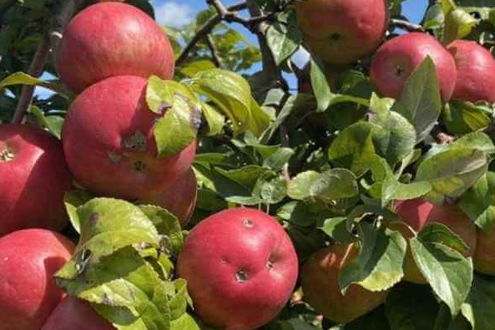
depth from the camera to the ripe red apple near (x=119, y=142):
0.616 m
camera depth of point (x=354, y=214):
0.659 m
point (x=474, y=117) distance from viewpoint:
0.780 m
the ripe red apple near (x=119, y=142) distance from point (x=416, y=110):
0.203 m
